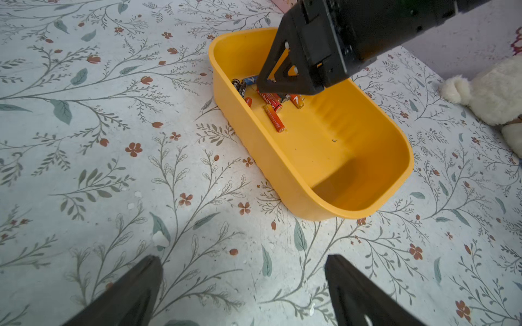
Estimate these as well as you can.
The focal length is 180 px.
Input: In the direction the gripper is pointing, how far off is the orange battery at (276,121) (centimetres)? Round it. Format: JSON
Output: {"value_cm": 18}
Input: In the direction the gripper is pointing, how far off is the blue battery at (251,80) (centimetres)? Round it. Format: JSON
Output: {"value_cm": 24}
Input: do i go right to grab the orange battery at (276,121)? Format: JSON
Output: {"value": true}
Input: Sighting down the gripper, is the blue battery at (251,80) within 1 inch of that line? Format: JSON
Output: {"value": false}
